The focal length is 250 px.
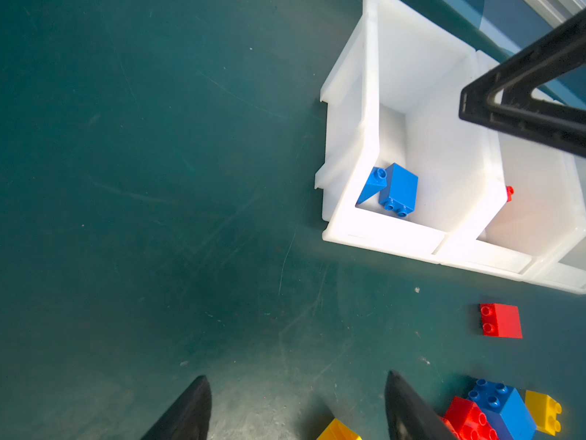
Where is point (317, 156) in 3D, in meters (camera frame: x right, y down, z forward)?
(0.023, -0.054, 0.233)

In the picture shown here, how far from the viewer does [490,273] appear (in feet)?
0.776

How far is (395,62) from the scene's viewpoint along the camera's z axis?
242mm

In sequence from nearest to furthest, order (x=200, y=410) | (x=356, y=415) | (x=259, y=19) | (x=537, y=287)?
1. (x=200, y=410)
2. (x=356, y=415)
3. (x=259, y=19)
4. (x=537, y=287)

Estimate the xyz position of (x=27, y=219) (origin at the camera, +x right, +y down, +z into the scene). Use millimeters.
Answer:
(-155, 0, 147)

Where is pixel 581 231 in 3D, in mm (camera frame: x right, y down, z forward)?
(265, 9, 221)

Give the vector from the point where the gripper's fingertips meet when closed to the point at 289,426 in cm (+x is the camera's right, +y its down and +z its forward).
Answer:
(-0.3, 7.8, 7.3)

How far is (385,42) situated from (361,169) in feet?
0.466

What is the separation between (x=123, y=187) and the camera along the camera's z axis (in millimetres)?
169

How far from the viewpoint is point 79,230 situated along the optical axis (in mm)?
154

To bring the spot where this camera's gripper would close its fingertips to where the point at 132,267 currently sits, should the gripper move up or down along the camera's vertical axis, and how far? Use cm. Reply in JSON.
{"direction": "up", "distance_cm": 2.8}

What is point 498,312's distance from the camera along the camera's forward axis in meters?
0.246

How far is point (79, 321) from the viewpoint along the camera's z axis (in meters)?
0.141

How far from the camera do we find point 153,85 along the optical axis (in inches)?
7.70

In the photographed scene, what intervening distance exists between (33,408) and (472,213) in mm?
303

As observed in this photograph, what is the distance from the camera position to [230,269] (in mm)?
178

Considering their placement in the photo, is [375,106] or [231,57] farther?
[231,57]

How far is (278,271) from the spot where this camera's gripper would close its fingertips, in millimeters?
102

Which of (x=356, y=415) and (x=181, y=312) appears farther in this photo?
(x=356, y=415)

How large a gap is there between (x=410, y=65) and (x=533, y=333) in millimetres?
316

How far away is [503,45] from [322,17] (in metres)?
0.372

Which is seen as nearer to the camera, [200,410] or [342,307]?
[200,410]

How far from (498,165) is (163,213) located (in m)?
0.256

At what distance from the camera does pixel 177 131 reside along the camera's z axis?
193 millimetres

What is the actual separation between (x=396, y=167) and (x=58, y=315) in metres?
0.272

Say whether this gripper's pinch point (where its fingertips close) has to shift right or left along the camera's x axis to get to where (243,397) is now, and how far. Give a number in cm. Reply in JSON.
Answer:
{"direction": "left", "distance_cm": 3.4}

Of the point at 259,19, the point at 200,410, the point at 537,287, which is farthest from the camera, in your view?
the point at 537,287
